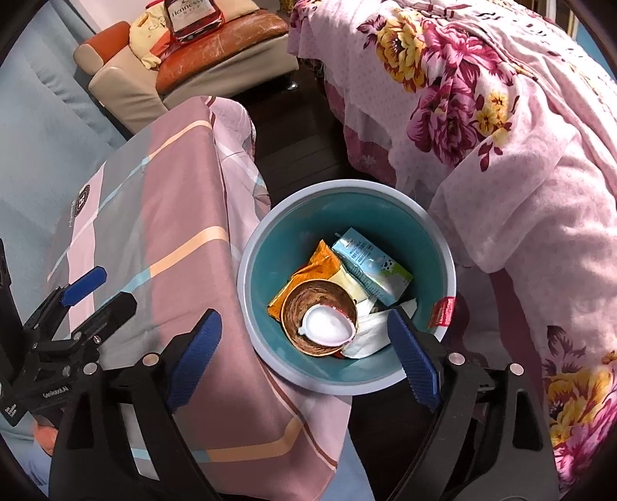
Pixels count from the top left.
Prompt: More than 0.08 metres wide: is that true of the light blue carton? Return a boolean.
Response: false

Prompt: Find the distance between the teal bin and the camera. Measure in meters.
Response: 0.313 metres

